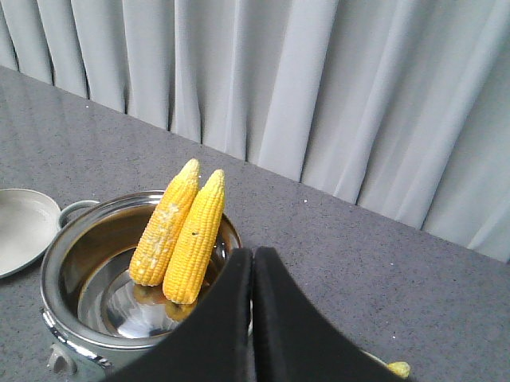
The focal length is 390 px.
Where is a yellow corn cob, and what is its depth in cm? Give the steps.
Pixel: (156, 244)
Edges: (141, 284), (190, 160)
Apparent size = sqrt((190 - 141)^2 + (284 - 160)^2) = 133 px
True size: about 17.7 cm
Depth = focal length * true size / apparent size = 390 * 17.7 / 133 = 51.9 cm
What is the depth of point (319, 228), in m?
0.731
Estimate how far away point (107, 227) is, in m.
0.546
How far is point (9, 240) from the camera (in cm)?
63.8
